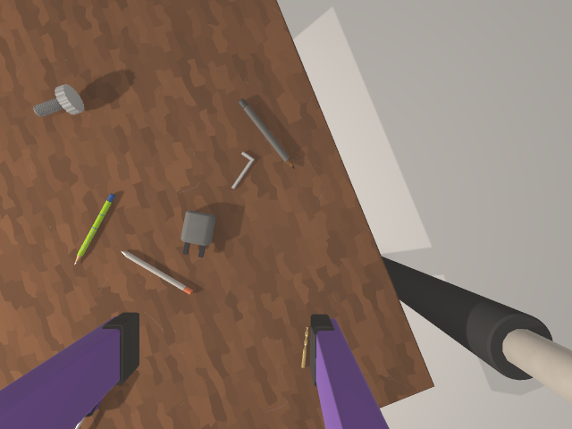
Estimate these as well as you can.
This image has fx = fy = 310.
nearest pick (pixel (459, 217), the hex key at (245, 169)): The hex key at (245, 169)
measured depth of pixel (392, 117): 111.4 cm
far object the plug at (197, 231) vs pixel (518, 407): Pixel (518, 407)
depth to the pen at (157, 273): 43.2 cm
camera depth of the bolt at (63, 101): 40.9 cm
